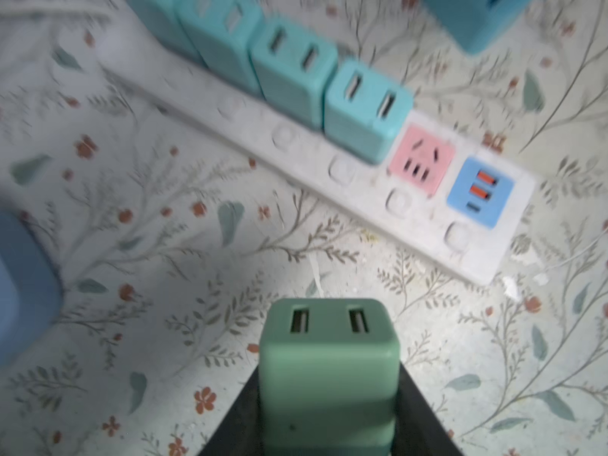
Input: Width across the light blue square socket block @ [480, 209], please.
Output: 34 millimeters
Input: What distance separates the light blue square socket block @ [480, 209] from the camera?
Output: 164 millimeters
